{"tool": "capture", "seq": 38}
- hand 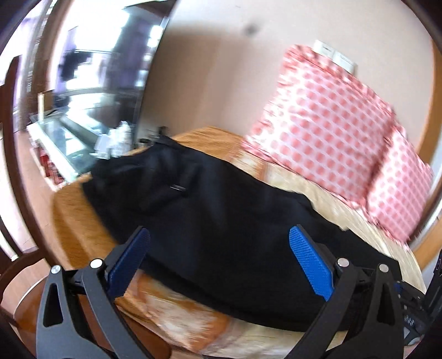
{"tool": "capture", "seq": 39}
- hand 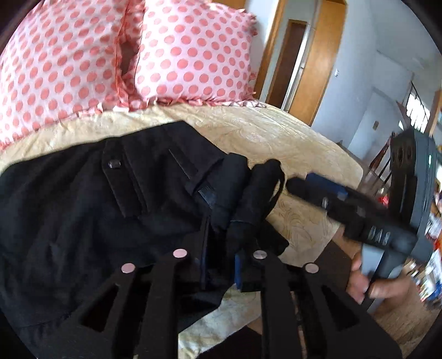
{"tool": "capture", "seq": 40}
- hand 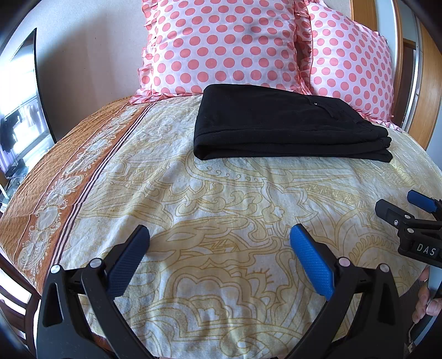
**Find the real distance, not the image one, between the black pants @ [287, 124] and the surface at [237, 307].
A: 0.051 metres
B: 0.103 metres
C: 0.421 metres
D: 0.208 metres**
D

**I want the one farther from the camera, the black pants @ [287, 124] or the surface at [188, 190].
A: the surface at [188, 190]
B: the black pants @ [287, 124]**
B

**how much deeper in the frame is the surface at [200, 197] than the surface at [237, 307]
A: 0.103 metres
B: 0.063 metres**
B

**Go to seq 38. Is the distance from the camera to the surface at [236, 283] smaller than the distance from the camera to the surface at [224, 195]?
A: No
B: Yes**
B

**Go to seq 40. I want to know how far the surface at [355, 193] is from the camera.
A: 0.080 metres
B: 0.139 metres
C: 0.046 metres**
B

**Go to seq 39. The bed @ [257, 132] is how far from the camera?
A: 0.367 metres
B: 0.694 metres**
A

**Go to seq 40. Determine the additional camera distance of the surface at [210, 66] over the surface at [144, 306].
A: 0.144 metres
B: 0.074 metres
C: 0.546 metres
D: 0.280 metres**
D

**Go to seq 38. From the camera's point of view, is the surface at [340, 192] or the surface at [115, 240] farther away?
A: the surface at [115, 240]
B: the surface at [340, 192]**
B

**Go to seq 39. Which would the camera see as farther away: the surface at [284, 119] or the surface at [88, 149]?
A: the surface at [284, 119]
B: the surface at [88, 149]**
A

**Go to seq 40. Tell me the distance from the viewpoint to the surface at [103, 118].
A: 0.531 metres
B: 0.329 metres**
B

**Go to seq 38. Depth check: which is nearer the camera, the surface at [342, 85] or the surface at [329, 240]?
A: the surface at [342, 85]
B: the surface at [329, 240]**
B

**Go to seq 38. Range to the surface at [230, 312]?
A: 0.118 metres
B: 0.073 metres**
A

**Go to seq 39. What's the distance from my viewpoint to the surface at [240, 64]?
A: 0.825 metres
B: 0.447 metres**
B

